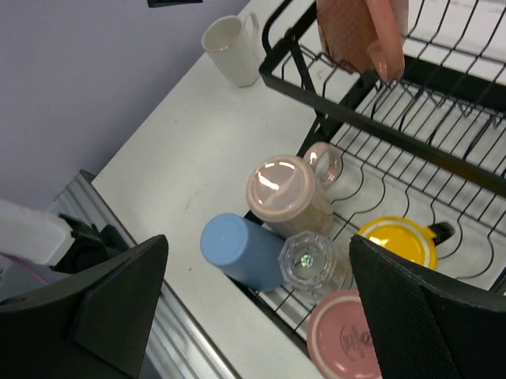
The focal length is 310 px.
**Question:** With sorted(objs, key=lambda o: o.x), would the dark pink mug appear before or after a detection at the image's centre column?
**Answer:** After

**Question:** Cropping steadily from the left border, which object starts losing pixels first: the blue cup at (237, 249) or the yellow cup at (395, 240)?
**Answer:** The blue cup

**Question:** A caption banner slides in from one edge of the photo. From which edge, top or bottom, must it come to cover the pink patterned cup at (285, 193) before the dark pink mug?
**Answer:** Top

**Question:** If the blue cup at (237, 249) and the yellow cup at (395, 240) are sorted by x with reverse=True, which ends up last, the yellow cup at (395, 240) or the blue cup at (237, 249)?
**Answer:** The blue cup

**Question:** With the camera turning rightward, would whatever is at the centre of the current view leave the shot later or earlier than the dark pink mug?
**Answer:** Earlier

